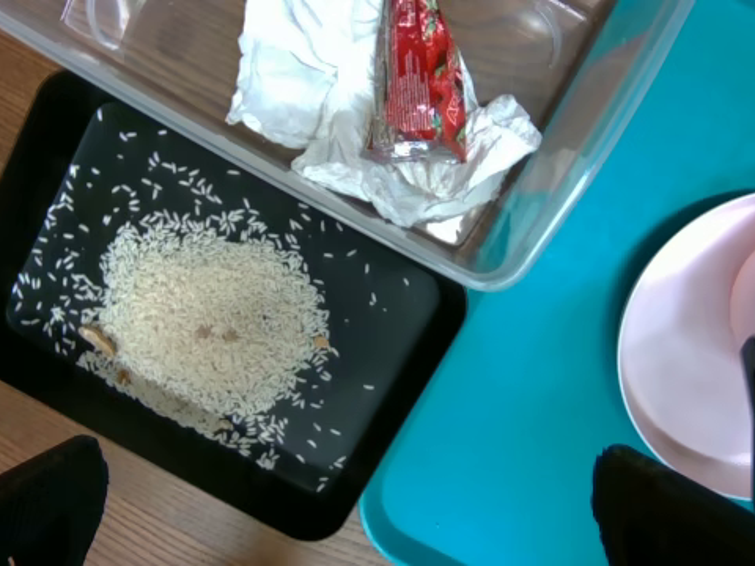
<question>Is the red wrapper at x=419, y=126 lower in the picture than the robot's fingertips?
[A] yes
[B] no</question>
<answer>[B] no</answer>
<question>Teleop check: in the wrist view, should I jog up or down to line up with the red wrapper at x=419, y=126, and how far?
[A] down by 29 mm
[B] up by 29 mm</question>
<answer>[B] up by 29 mm</answer>
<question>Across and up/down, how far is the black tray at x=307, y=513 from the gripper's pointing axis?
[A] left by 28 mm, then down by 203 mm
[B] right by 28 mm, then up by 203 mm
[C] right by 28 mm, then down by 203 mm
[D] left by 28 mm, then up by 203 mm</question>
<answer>[A] left by 28 mm, then down by 203 mm</answer>
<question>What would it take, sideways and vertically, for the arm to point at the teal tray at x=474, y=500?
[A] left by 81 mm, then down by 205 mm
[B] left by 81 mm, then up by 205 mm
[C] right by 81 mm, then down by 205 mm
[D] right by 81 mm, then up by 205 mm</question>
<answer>[C] right by 81 mm, then down by 205 mm</answer>
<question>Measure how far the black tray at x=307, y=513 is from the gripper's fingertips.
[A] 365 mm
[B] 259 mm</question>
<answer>[B] 259 mm</answer>
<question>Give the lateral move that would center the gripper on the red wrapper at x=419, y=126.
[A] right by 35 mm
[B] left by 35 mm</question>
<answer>[A] right by 35 mm</answer>
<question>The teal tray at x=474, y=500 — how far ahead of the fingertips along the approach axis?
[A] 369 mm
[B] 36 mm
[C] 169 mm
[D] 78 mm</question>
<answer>[C] 169 mm</answer>
